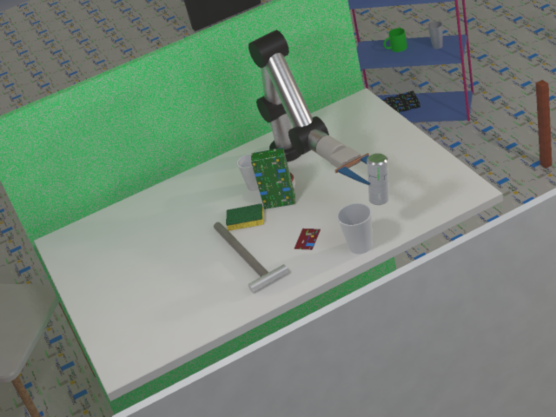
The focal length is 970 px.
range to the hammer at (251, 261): 2.60 metres
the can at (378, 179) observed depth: 2.49 metres
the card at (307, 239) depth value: 2.66 metres
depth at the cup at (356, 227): 2.50 metres
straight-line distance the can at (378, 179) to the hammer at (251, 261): 0.41 metres
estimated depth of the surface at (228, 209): 2.80 metres
